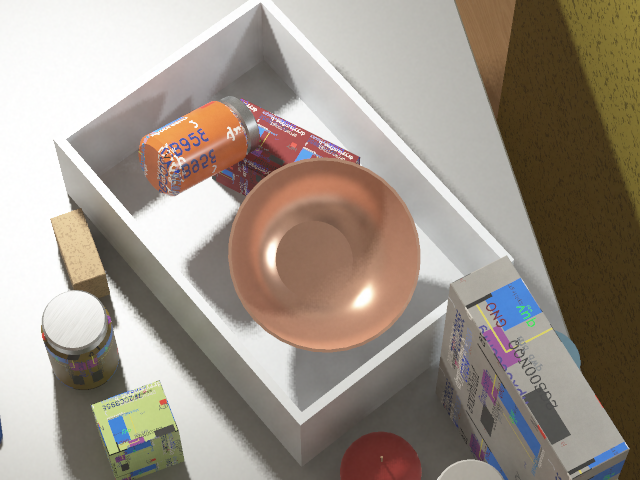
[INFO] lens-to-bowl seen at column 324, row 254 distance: 2.07 m.
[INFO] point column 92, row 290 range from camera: 2.09 m.
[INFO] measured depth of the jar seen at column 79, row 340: 1.98 m.
